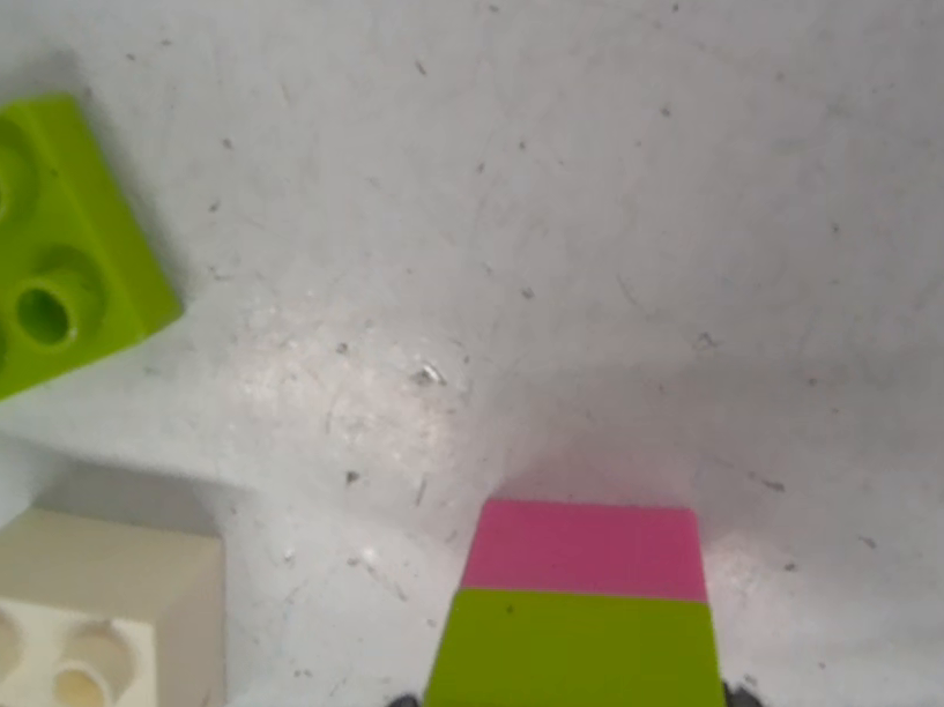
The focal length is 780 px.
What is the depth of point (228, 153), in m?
0.102
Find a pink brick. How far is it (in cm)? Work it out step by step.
Pixel: (585, 551)
Opposite edges: (473, 542), (701, 556)
Size in pixels = √((701 − 473)² + (556 − 542)²) = 228 px
Real size ≈ 3.0 cm
Distance from the camera = focal length × real size / size in pixels = 780 × 3.0 / 228 = 10.3 cm
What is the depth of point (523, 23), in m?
0.096
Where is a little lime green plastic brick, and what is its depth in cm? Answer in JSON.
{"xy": [577, 646], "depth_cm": 8.5}
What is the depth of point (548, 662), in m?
0.082
